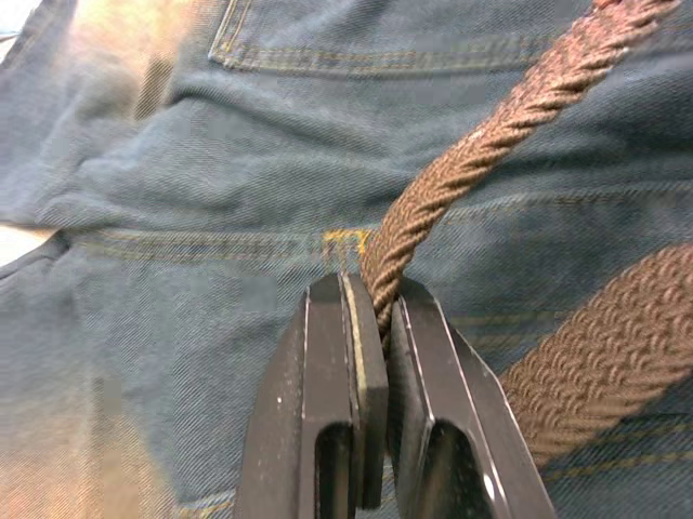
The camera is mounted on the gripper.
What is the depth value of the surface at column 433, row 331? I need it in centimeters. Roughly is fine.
The camera sees the surface at column 433, row 331 at a depth of 7 cm.
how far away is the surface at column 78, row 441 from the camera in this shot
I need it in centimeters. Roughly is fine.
The distance from the camera to the surface at column 78, row 441 is 18 cm.
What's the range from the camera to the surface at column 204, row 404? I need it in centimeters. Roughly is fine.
The surface at column 204, row 404 has a depth from the camera of 15 cm.
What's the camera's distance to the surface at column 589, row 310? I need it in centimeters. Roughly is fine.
The camera sees the surface at column 589, row 310 at a depth of 9 cm.
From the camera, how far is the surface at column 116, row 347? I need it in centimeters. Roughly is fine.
Relative to the camera, the surface at column 116, row 347 sits at a depth of 18 cm.
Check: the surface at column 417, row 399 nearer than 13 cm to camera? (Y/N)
Y
